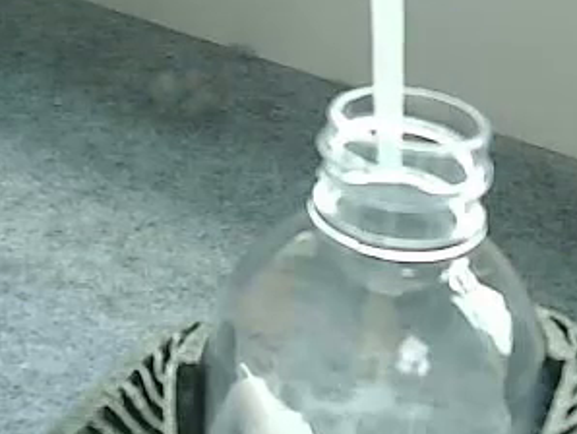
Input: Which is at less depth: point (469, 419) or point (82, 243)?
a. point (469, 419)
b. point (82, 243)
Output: a
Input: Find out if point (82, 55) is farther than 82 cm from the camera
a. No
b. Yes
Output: a
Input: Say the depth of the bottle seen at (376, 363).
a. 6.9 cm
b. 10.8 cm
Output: b
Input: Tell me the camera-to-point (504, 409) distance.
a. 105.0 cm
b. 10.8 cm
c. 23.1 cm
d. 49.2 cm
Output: b
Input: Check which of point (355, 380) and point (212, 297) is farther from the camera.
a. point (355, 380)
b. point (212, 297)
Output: b
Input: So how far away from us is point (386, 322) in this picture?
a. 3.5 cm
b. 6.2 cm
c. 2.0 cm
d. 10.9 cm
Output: d
